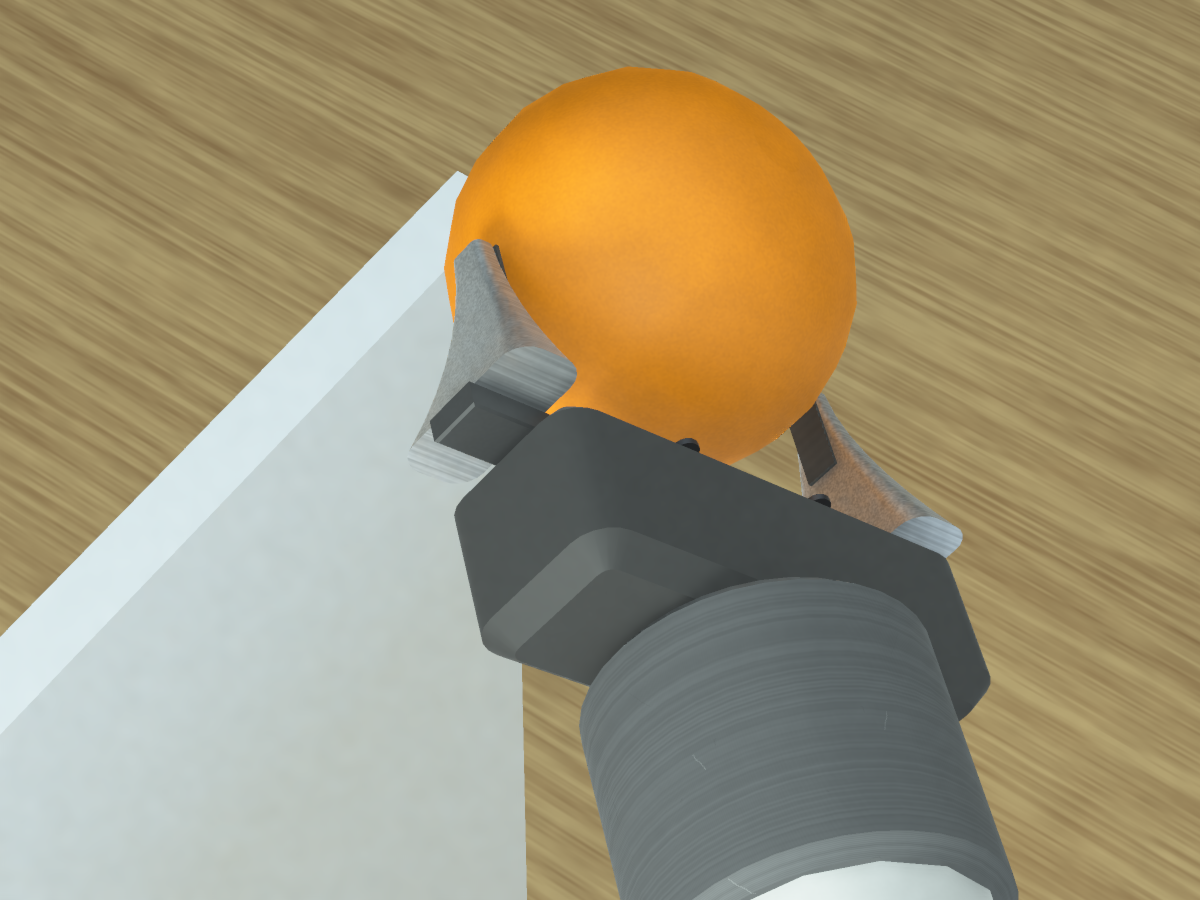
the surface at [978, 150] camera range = 191.2 centimeters
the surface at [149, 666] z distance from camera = 78.9 centimeters
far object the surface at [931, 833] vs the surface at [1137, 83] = the surface at [1137, 83]
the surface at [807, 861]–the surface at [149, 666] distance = 37.2 centimeters
